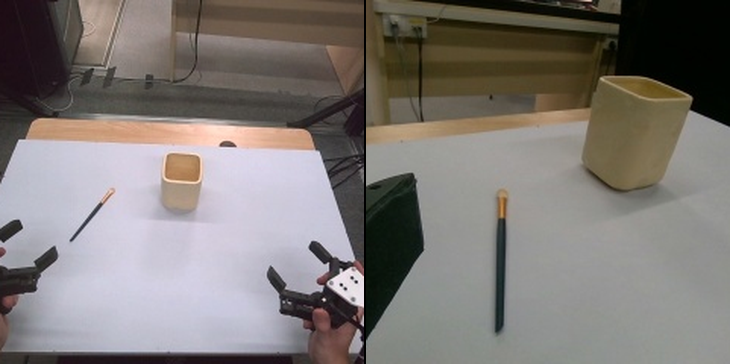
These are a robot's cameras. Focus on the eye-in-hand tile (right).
Operator: Measure the width of the cup at pixel column 635, row 132 from the image.
A. 0.014 m
B. 0.102 m
C. 0.028 m
D. 0.053 m
Robot: B
Operator: Need to know the nearer one: the cup at pixel column 635, row 132 or the brush at pixel column 500, row 263.
A. the brush
B. the cup
Robot: A
